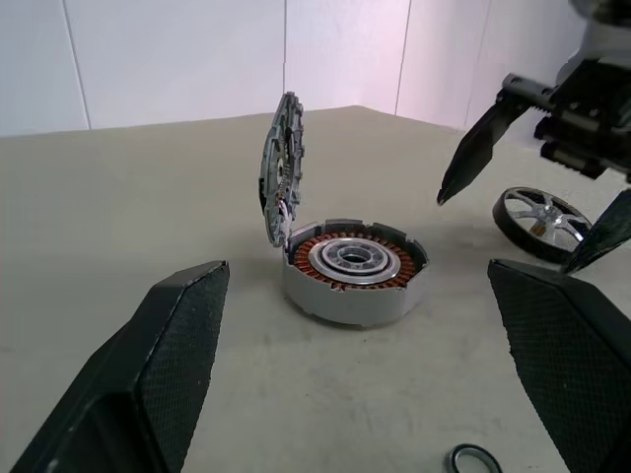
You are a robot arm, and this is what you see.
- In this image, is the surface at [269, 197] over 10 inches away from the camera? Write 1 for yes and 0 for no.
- 0
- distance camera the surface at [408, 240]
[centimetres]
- 25.4 centimetres.
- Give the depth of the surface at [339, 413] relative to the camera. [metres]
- 0.171 metres.
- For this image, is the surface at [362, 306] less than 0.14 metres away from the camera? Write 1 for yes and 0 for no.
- 0
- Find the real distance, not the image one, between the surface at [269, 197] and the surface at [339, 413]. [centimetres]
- 10.1 centimetres.
